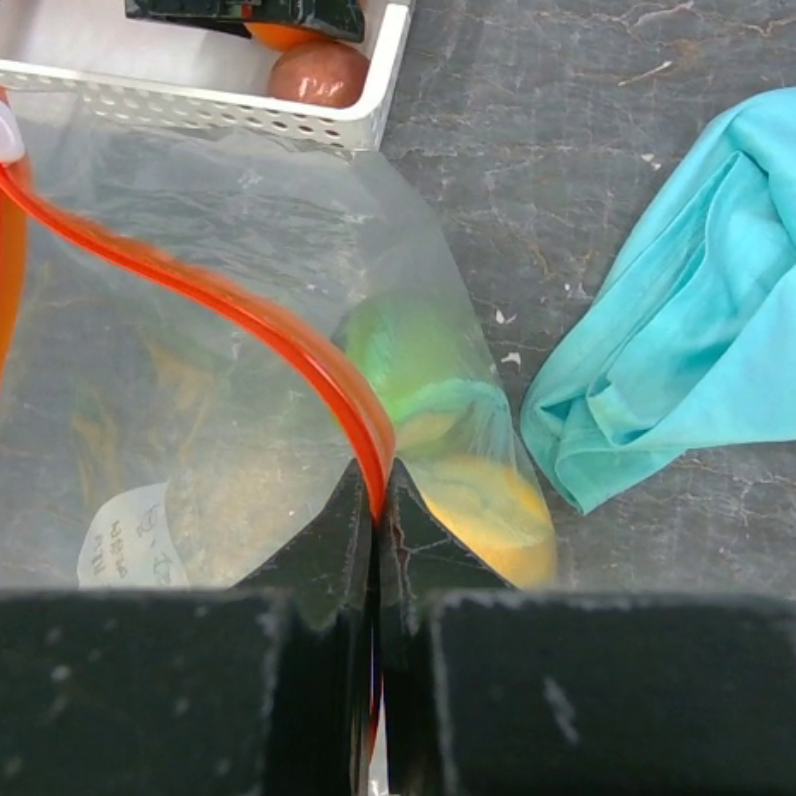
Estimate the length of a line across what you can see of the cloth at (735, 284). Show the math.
True size: about 16.2 cm
Endpoints: (696, 144), (779, 441)
Apparent size = sqrt((779 - 696)^2 + (441 - 144)^2) = 308 px
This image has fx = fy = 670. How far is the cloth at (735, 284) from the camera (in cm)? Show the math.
Distance = focal length * true size / apparent size = 670 * 16.2 / 308 = 35.2 cm
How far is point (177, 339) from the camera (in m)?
0.402
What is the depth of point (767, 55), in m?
0.389
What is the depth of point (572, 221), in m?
0.388
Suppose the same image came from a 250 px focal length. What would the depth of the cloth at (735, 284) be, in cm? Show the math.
Distance = focal length * true size / apparent size = 250 * 16.2 / 308 = 13.1 cm
